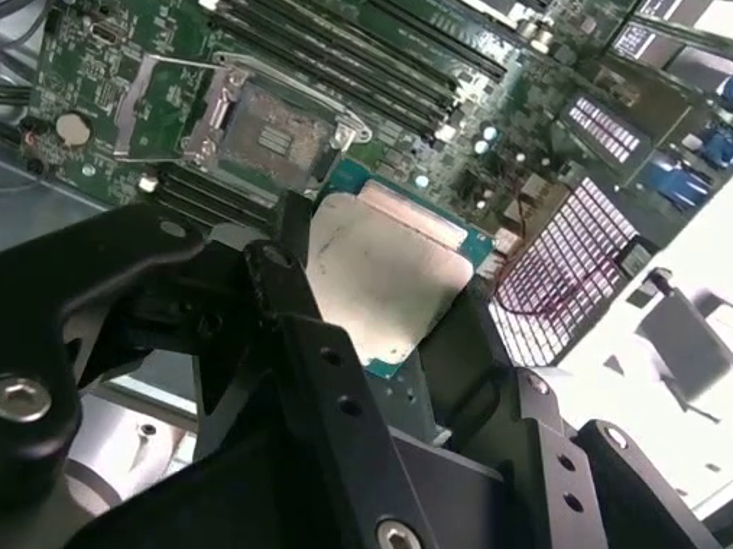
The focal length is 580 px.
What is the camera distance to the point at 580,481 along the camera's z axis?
93 mm

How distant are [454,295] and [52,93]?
30.6 cm

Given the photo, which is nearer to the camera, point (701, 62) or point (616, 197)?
point (616, 197)

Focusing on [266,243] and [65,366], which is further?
[266,243]

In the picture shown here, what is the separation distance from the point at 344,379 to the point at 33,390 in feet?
0.135

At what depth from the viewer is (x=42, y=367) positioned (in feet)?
0.214

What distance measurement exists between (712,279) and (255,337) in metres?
0.423

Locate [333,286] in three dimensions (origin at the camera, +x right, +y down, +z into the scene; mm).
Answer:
(-9, 3, 150)

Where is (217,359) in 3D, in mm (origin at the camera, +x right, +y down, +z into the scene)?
(-28, 16, 107)

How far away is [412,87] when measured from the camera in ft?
1.114

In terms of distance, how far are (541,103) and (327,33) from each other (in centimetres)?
13.2

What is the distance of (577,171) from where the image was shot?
1.110 feet

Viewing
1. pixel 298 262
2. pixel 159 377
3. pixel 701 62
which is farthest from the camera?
pixel 701 62

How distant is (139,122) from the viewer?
34.9 cm

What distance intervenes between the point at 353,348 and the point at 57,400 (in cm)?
4.5

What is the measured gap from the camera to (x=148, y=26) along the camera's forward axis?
322 millimetres

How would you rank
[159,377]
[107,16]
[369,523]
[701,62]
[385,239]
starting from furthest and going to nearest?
1. [701,62]
2. [107,16]
3. [159,377]
4. [385,239]
5. [369,523]

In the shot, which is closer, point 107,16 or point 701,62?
point 107,16

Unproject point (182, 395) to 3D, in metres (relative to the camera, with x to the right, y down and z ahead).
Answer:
(-0.088, 0.058, 0.269)

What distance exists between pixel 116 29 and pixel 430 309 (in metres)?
0.275

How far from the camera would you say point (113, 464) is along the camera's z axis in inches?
16.65

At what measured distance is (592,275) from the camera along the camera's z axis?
0.277m

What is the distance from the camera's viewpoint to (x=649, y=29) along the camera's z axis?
1.005ft
